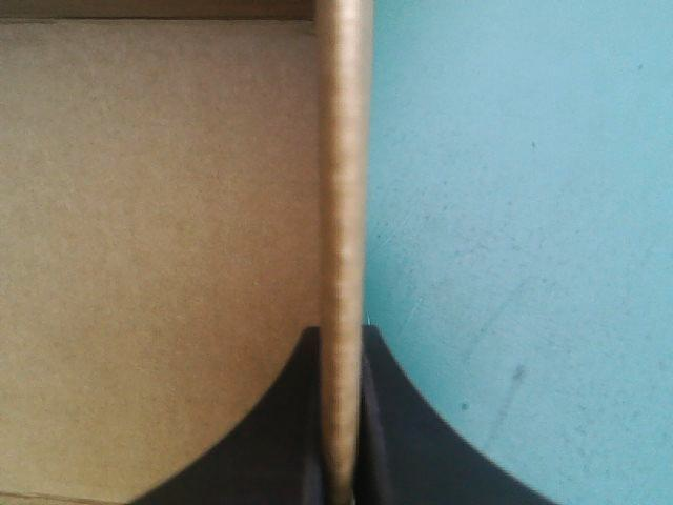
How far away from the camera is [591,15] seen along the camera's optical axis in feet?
1.162

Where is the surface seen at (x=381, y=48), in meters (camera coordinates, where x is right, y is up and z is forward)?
(0.032, 0.126, 0.368)

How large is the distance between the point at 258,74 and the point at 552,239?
0.240 metres

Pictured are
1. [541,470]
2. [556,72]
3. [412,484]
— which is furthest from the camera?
[556,72]

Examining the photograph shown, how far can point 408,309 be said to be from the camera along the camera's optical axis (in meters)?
0.331

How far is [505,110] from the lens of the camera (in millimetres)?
349

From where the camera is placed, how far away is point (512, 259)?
32.9 cm

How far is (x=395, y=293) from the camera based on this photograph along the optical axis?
334mm

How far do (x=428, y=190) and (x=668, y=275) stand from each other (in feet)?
0.496

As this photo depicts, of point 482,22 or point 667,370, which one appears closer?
point 667,370

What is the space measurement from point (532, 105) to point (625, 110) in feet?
0.188

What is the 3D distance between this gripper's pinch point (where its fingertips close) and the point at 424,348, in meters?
0.214

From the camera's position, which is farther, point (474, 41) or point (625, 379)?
point (474, 41)

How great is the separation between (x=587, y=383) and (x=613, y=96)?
0.602 ft

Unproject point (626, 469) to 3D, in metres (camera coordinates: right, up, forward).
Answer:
(0.165, -0.137, 0.298)

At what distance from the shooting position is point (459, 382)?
0.318 meters

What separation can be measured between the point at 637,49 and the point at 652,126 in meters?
0.054

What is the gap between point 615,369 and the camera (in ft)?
1.014

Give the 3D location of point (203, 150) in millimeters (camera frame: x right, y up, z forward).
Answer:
(-41, 24, 164)

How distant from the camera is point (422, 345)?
32.5cm

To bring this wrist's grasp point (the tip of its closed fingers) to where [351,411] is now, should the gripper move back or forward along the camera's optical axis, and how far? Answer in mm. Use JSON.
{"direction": "back", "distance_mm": 36}

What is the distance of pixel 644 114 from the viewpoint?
337 mm

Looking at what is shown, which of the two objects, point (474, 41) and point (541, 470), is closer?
point (541, 470)

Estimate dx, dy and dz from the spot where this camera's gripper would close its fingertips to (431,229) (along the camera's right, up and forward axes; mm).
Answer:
(62, 31, 217)

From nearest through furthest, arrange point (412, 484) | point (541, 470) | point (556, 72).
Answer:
1. point (412, 484)
2. point (541, 470)
3. point (556, 72)

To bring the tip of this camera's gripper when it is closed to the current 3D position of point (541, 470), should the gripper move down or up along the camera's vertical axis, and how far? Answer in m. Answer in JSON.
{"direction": "down", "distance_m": 0.108}

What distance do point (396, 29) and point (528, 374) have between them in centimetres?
24.5
